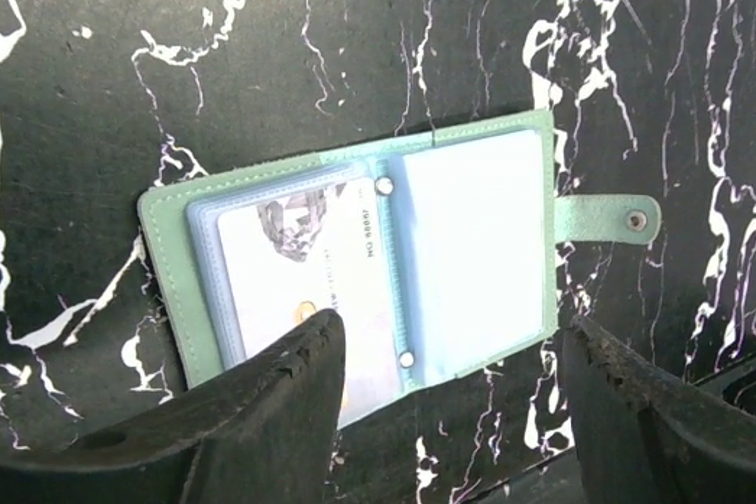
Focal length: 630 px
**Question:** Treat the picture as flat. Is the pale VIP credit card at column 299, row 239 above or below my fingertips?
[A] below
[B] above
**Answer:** B

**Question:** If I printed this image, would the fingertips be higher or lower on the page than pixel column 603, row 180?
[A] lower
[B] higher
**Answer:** A

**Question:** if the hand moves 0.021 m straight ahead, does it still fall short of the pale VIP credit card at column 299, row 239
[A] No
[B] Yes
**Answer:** B

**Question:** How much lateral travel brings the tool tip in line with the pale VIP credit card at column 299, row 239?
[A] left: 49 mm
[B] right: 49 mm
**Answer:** A

